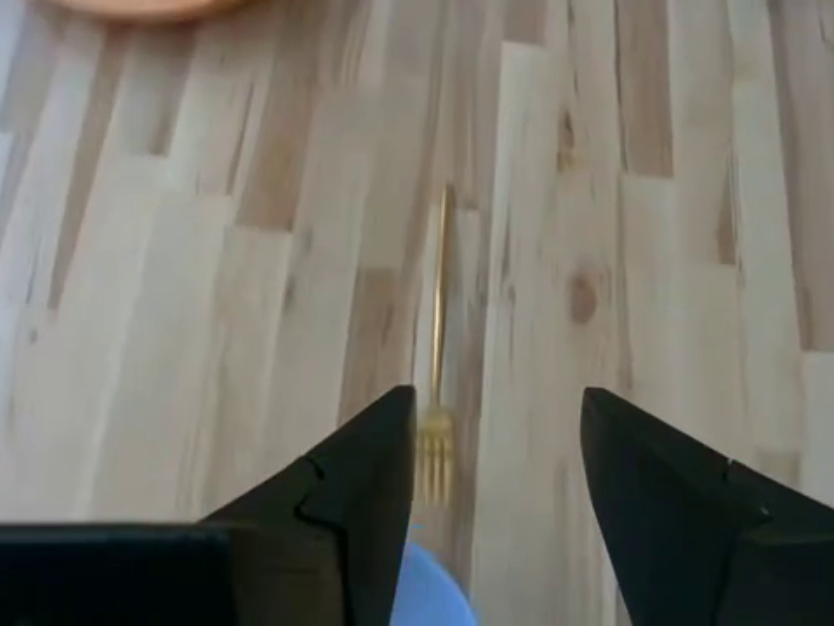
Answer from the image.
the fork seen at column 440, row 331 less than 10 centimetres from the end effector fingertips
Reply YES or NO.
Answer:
NO.
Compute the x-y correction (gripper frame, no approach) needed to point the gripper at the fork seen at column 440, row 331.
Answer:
2.2 centimetres to the left, 7.8 centimetres down.
